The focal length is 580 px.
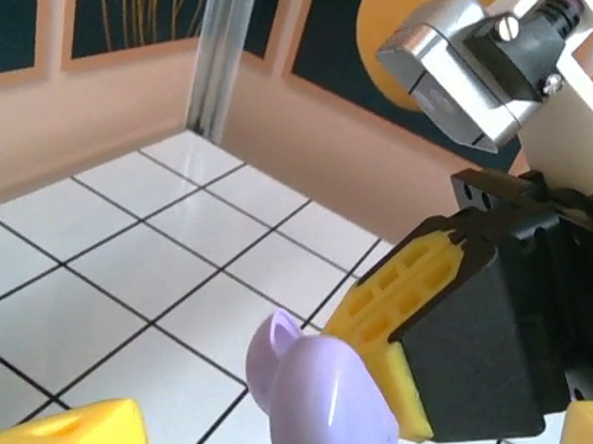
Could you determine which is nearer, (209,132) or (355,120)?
(355,120)

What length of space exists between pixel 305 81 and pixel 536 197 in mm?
609

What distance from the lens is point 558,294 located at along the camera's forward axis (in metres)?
0.161

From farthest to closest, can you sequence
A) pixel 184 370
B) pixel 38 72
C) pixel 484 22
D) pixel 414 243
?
pixel 38 72 → pixel 184 370 → pixel 414 243 → pixel 484 22

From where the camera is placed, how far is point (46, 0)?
0.538 metres

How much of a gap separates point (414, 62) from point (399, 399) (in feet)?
0.305

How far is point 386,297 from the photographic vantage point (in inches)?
7.04

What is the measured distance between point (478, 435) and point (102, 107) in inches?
23.86

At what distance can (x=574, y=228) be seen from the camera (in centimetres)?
15.7

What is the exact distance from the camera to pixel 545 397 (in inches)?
6.58

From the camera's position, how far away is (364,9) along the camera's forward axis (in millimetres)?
683

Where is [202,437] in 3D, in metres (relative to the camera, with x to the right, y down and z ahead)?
(-0.067, 0.155, 0.422)

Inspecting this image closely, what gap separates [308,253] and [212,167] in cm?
17.8

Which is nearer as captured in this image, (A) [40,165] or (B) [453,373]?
(B) [453,373]

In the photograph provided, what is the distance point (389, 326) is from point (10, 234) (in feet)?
1.527

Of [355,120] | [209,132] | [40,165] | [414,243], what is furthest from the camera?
[209,132]

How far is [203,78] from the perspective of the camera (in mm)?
799

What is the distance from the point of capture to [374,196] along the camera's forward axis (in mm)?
766

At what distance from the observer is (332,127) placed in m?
0.762

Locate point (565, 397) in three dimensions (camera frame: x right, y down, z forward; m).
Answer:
(0.082, 0.053, 0.168)

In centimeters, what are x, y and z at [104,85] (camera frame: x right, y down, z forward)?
(-21.1, -15.1, 65.6)

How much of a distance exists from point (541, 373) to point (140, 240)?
1.540 ft

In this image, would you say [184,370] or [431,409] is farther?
[184,370]
